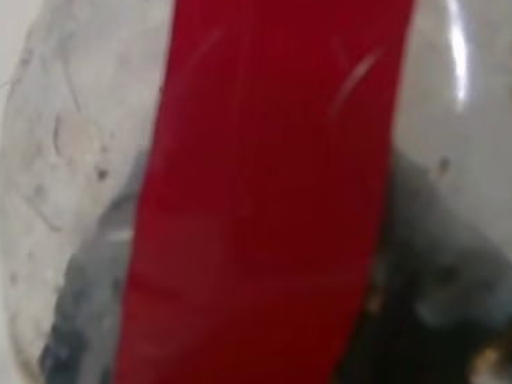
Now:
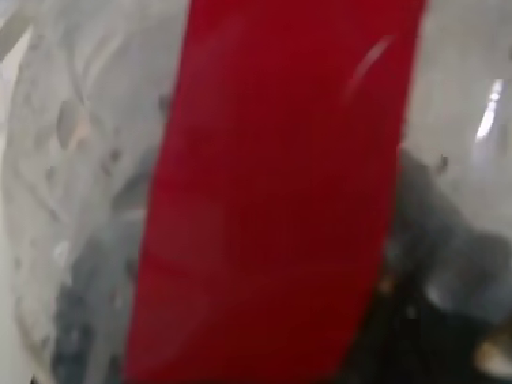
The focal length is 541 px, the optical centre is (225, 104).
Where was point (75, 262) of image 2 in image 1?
moved
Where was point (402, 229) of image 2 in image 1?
moved
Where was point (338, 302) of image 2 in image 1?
on the gripper
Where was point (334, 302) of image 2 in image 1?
on the gripper
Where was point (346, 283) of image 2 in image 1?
on the gripper
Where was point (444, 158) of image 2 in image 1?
moved
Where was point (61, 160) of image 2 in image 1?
moved
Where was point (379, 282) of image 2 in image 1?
on the gripper
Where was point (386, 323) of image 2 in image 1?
on the gripper
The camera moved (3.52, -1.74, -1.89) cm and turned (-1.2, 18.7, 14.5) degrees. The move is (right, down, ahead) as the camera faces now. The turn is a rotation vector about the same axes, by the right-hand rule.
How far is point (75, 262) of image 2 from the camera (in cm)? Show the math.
In image 1: it moved, so can't triangulate
Depth by eye ≈ 14.0 cm
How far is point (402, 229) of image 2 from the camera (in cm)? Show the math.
In image 1: it moved, so can't triangulate
Depth by eye ≈ 12.9 cm
